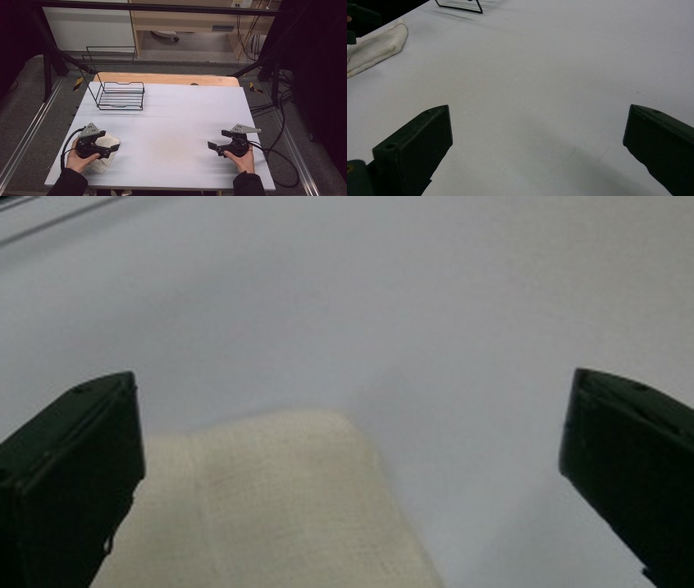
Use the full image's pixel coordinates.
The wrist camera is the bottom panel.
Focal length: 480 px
real distance the cloth near <276, 531> to the surface at <118, 578>: 4.2 cm
the cloth near <276, 531> distance to camera: 13.0 cm
the surface at <197, 367> to the surface at <360, 472> dist: 6.4 cm
real distance the surface at <676, 505> to the surface at <458, 382>: 10.3 cm
further back: the surface at <360, 472> or the surface at <676, 505>: The surface at <360, 472>
